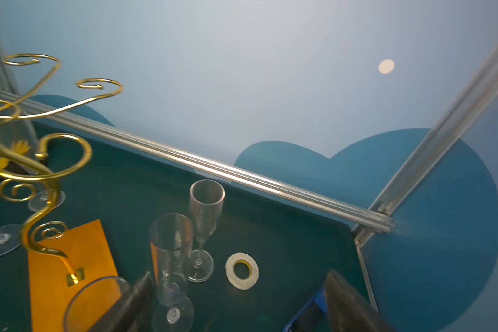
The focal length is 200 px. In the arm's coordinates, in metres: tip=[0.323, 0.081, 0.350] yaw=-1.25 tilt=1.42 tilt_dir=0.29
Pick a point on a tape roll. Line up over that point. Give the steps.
Tape roll: pixel (243, 283)
Spot straight below the gripper: below the picture
Offset right in the picture: about 0.081 m
Offset up in the picture: about 0.162 m
Picture right, in the arm's axes = (cos(yaw), sin(yaw)) = (cos(-1.25), sin(-1.25)) = (0.315, -0.949)
Picture up, in the arm's axes = (-sin(yaw), cos(yaw)) = (0.949, 0.315)
Move = offset right * picture right + offset up * picture up = 0.081 * (0.315, -0.949) + 0.162 * (0.949, 0.315) = (0.179, -0.026) m
Goal = tip + move = (0.323, 0.081) + (0.179, -0.026) = (0.502, 0.055) m
Length of the move = sqrt(0.179^2 + (-0.026)^2) = 0.181 m
Lined up before the move (within 0.02 m)? 0.181 >= 0.02, so no
